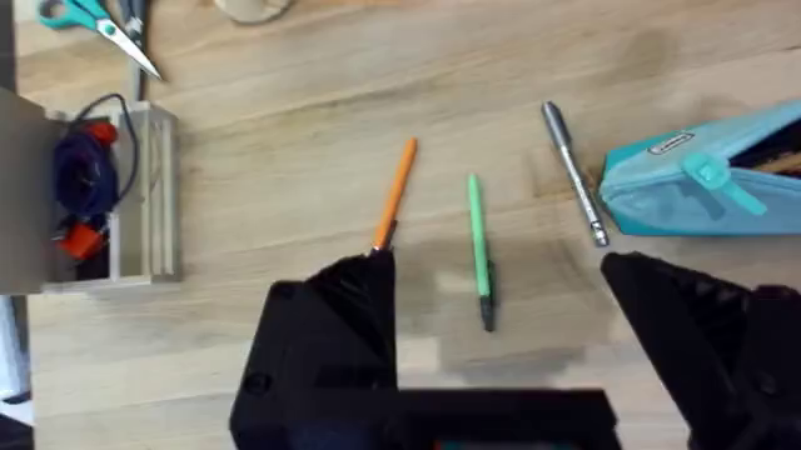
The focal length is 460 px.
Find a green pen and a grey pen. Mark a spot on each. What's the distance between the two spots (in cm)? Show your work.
Green pen: at (473, 188), depth ≈ 42.5 cm
Grey pen: at (555, 120), depth ≈ 41.6 cm
Difference across the image ≈ 9.5 cm
Depth difference = 42.5 - 41.6 = 0.9 cm
Distance = sqrt(difference across the image^2 + depth difference^2) = sqrt(9.5^2 + 0.9^2) = 9.5 cm
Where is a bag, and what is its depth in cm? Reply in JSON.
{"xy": [705, 180], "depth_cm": 30.5}
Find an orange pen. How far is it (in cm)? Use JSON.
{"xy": [384, 229], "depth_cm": 43.5}
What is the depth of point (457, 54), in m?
0.450
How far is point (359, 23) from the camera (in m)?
0.472
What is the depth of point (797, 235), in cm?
38.3
